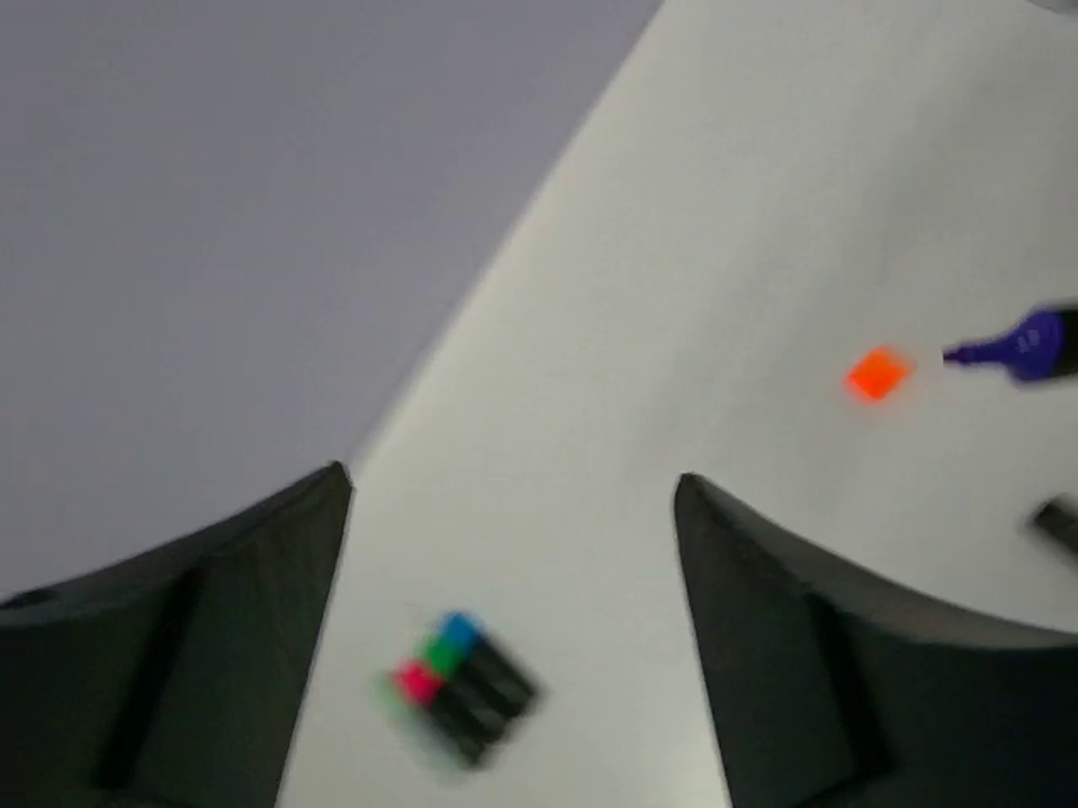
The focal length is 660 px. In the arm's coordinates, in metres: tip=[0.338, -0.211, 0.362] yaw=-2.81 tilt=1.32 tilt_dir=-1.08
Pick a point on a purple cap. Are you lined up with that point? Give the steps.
Purple cap: at (1028, 349)
Going straight down, the gripper lands at: (814, 615)
Error right in the image: about 0.113 m
Error up in the image: about 0.049 m
Image right, in the arm's axes = (cos(yaw), sin(yaw)) = (cos(-2.81), sin(-2.81)) = (-0.946, -0.326)
Image up, in the arm's axes = (-sin(yaw), cos(yaw)) = (0.326, -0.946)
Move = error right * image right + error up * image up = 0.113 * (-0.946, -0.326) + 0.049 * (0.326, -0.946) = (-0.091, -0.083) m
Target = tip + move = (0.338, -0.211) + (-0.091, -0.083) = (0.247, -0.294) m
Distance to move = sqrt((-0.091)^2 + (-0.083)^2) = 0.123 m
Lined up (within 0.02 m)? 0.123 >= 0.02, so no
